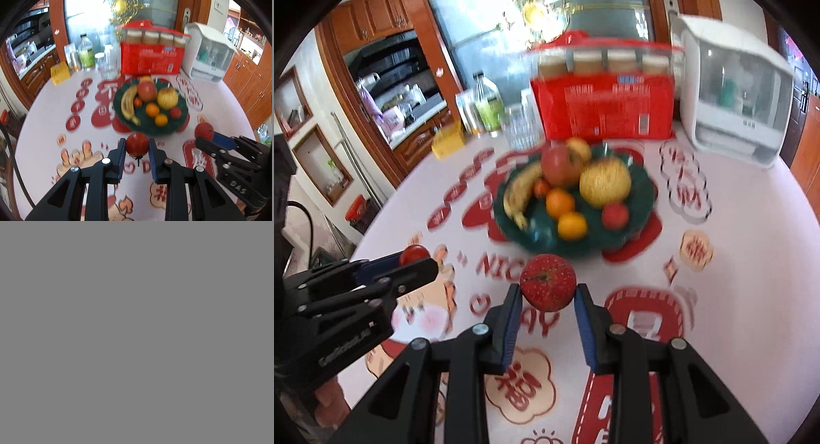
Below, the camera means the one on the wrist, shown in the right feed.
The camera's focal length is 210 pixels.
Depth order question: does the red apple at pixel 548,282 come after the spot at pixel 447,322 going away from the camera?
No.

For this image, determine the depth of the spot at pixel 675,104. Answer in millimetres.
366mm.

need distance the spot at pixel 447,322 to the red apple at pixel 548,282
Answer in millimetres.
195mm.

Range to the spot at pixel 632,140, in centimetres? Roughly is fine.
38cm.

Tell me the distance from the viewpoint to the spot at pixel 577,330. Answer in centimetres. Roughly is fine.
20cm.

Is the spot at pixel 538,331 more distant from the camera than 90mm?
Yes.

